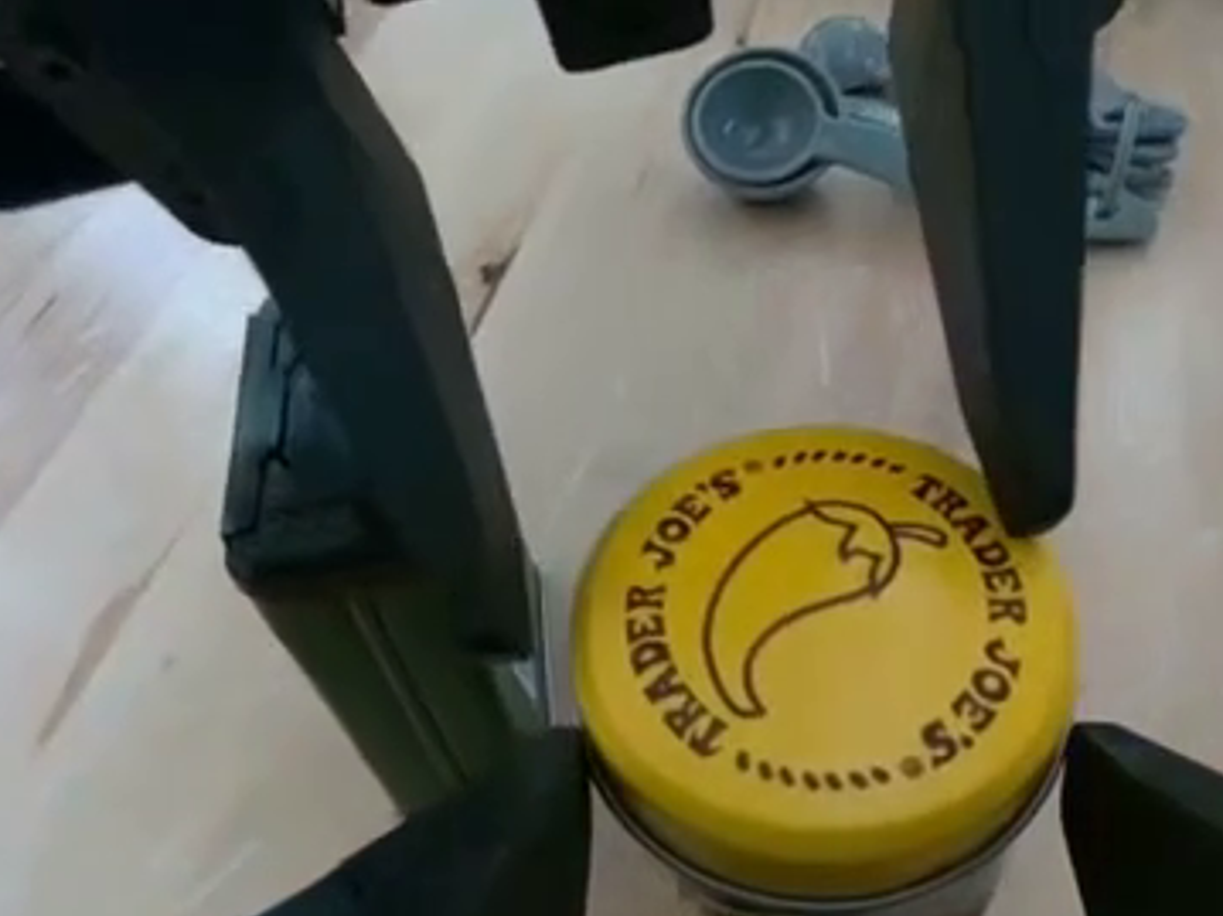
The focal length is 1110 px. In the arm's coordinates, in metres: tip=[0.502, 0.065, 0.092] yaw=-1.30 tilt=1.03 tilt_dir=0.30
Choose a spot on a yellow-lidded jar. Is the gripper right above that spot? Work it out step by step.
Yellow-lidded jar: at (819, 611)
Going straight down, the gripper lands at: (838, 796)
Offset right in the picture ≈ -0.001 m
Offset up in the picture ≈ 0.007 m
Picture right, in the arm's axes = (cos(yaw), sin(yaw)) = (cos(-1.30), sin(-1.30)) = (0.267, -0.964)
Picture up, in the arm's axes = (-sin(yaw), cos(yaw)) = (0.964, 0.267)
Move = offset right * picture right + offset up * picture up = -0.001 * (0.267, -0.964) + 0.007 * (0.964, 0.267) = (0.006, 0.003) m
New position = tip + move = (0.502, 0.065) + (0.006, 0.003) = (0.508, 0.068) m
Distance to move = sqrt(0.006^2 + 0.003^2) = 0.007 m
Lined up (within 0.02 m)? 0.007 < 0.02, so yes
